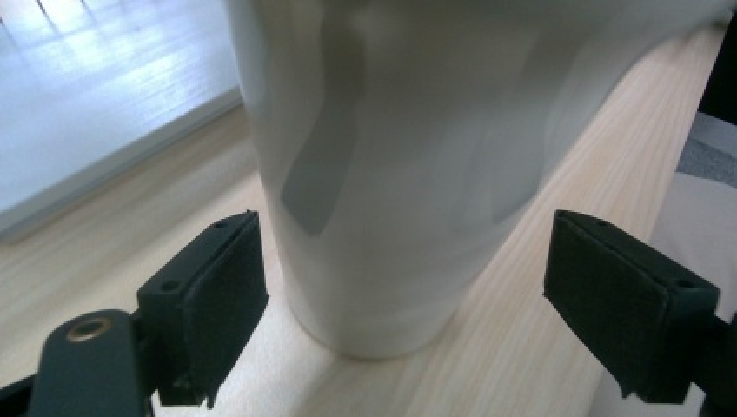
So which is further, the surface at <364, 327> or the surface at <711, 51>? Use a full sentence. Measured from the camera, the farther of the surface at <364, 327> and the surface at <711, 51> is the surface at <711, 51>.
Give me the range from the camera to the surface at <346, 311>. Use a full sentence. From the lens, the surface at <346, 311> is about 130 mm away.
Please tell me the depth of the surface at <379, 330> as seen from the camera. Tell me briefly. The surface at <379, 330> is at a depth of 138 mm.
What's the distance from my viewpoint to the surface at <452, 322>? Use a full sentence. Along the camera's viewing axis, the surface at <452, 322> is 170 mm out.
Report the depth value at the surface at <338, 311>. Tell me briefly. The depth of the surface at <338, 311> is 132 mm.
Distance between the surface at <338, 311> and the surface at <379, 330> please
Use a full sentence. A straight line from the surface at <338, 311> to the surface at <379, 330> would be 18 mm long.
